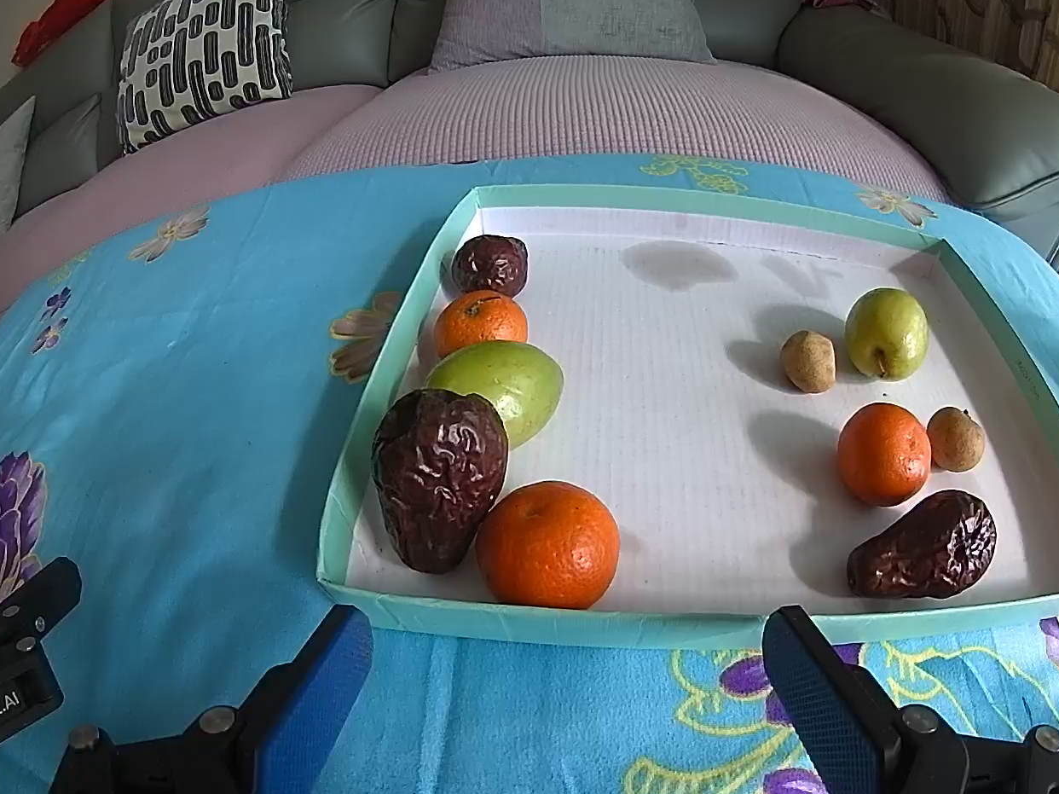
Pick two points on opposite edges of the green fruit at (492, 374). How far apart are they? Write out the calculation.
True span ≈ 3.8 cm
Endpoints: (458, 349), (551, 416)
Span in the image = sqrt((551 - 458)^2 + (416 - 349)^2) = 115 px
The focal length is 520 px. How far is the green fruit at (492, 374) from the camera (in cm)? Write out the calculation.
Depth = focal length * true span / span in the image = 520 * 3.8 / 115 = 17.2 cm
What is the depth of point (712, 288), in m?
0.240
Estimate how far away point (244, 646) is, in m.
0.143
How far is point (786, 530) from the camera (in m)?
0.163
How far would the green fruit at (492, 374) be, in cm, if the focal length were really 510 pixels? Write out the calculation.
Depth = focal length * true span / span in the image = 510 * 3.8 / 115 = 16.9 cm
